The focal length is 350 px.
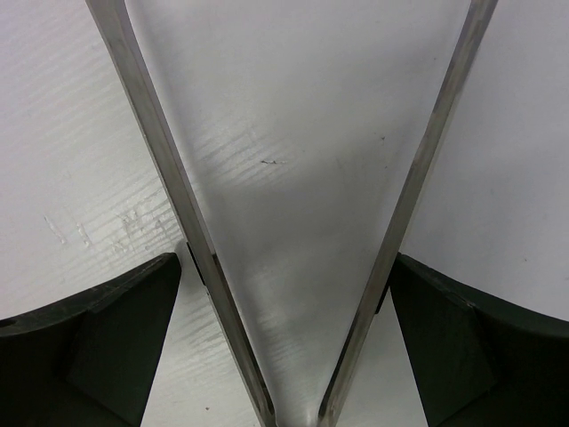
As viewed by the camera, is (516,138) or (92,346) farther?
(516,138)

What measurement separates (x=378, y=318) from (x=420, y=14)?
127mm

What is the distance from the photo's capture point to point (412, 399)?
0.16 m

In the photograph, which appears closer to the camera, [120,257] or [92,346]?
[92,346]

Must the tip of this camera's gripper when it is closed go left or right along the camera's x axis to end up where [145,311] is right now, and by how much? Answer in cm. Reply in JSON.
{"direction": "left", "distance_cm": 4.5}

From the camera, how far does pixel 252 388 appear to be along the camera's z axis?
0.537 feet

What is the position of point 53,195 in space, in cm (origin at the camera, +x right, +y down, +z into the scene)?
(-9.9, -0.7, 15.0)

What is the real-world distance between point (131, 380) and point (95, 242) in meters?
0.07

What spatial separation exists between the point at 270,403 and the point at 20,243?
0.445 ft

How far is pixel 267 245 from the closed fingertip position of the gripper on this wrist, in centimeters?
0.9

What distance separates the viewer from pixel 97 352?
0.09m

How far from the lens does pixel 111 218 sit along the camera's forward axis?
151 mm

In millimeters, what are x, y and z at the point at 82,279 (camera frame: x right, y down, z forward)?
(-90, 31, 157)

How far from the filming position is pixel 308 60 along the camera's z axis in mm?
138

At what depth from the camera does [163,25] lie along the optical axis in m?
0.14

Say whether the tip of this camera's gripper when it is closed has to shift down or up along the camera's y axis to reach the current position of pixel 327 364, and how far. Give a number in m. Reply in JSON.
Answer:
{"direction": "down", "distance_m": 0.049}

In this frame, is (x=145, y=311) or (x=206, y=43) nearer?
(x=145, y=311)

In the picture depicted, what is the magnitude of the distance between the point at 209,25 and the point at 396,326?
5.90 inches

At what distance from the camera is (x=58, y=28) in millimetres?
138

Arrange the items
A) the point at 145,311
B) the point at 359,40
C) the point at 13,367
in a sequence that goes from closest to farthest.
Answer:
the point at 13,367 → the point at 145,311 → the point at 359,40

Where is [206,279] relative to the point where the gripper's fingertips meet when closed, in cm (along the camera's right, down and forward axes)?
(-3.3, 0.9, 0.6)

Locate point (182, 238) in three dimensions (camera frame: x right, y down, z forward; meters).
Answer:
(-0.043, 0.012, 0.152)

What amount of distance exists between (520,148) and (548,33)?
44 mm

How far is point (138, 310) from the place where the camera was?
0.364 ft

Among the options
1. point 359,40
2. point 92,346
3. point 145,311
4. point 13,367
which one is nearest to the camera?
point 13,367

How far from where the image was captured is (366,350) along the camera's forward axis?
15.9 centimetres

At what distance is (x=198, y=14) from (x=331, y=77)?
2.27 inches
